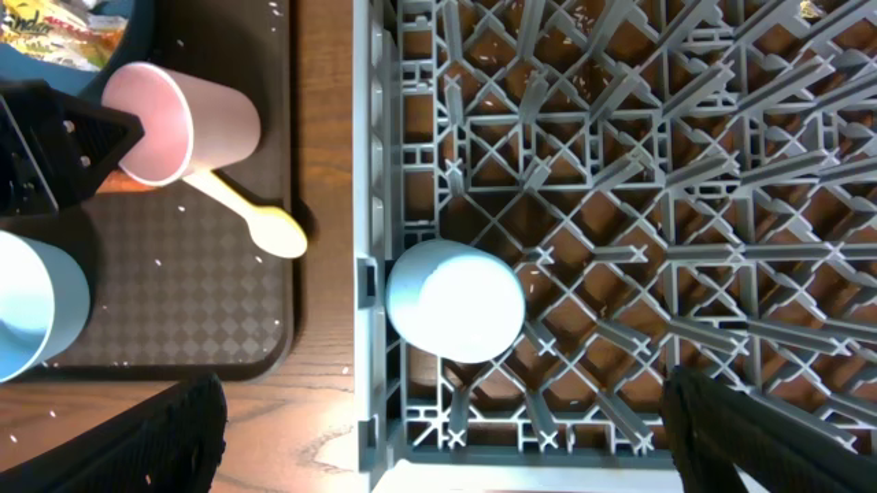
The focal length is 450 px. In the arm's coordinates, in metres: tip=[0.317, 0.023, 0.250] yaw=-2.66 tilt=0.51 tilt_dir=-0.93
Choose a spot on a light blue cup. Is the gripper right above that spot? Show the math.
Light blue cup: at (455, 293)
Where the gripper would land: (459, 333)
Gap right in the picture ≈ -0.002 m
Gap up in the picture ≈ 0.020 m
Picture right, in the arm's axes = (cos(yaw), sin(yaw)) = (cos(-2.66), sin(-2.66)) = (-0.886, -0.463)
Picture up, in the arm's axes = (-sin(yaw), cos(yaw)) = (0.463, -0.886)
Move = gap right × picture right + gap up × picture up = -0.002 × (-0.886, -0.463) + 0.020 × (0.463, -0.886) = (0.011, -0.017) m
Target = tip + move = (0.317, 0.023) + (0.011, -0.017) = (0.328, 0.006) m
Length of the move = √(0.011² + (-0.017)²) = 0.02025 m
Lined up (within 0.02 m)? 0.02025 ≥ 0.02, so no
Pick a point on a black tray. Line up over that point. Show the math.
Black tray: at (193, 315)
Where the gripper would land: (459, 333)
Gap right in the picture ≈ -0.228 m
Gap up in the picture ≈ -0.005 m (measured parallel to the ground, though from here the point appears above the landing spot)
Picture right, in the arm's axes = (cos(yaw), sin(yaw)) = (cos(-2.66), sin(-2.66)) = (-0.886, -0.463)
Picture up, in the arm's axes = (-sin(yaw), cos(yaw)) = (0.463, -0.886)
Move = gap right × picture right + gap up × picture up = -0.228 × (-0.886, -0.463) + (-0.005) × (0.463, -0.886) = (0.200, 0.110) m
Target = tip + move = (0.317, 0.023) + (0.200, 0.110) = (0.517, 0.133) m
Length of the move = √(0.200² + 0.110²) = 0.228 m
Lined up before the move (within 0.02 m)? 0.228 ≥ 0.02, so no
